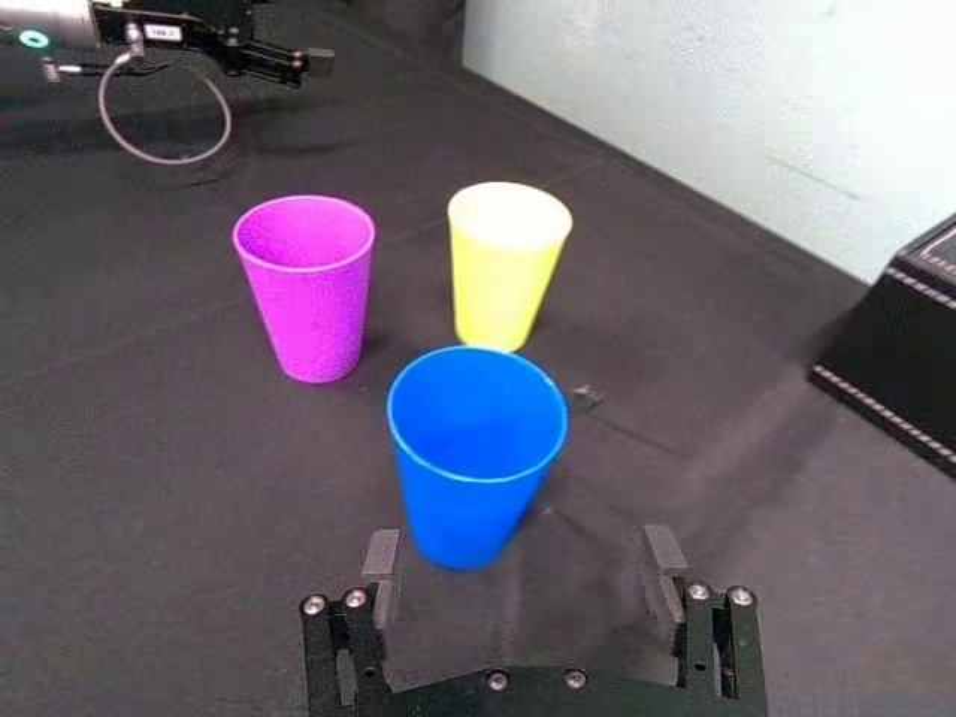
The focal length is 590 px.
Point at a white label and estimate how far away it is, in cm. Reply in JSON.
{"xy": [165, 33], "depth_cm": 39.0}
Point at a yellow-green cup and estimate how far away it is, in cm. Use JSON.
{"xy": [510, 227], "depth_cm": 30.4}
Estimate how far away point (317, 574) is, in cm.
24.3
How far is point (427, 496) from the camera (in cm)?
20.4
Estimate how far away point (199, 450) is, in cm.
27.8
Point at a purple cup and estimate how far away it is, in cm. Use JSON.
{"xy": [303, 247], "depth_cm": 30.9}
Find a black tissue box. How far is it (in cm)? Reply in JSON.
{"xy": [888, 366], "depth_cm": 32.3}
